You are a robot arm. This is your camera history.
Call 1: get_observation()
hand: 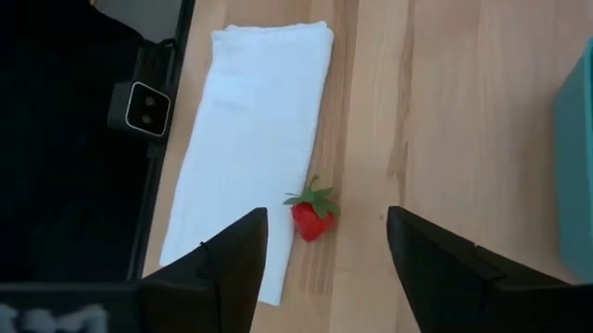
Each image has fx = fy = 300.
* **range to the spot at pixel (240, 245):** 0.073m
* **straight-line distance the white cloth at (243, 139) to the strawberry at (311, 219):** 0.101m
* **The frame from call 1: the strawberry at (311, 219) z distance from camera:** 0.218m
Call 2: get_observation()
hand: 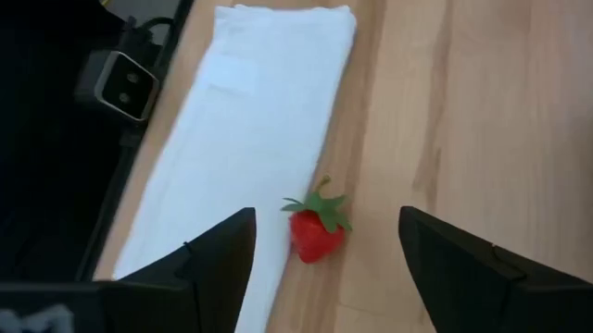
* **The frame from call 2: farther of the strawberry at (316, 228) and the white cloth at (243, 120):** the white cloth
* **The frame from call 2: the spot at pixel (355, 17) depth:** 0.234m
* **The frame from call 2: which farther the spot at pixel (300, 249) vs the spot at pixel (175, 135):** the spot at pixel (175, 135)
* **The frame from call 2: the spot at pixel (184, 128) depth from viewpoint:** 0.235m
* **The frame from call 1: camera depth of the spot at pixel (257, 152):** 0.263m
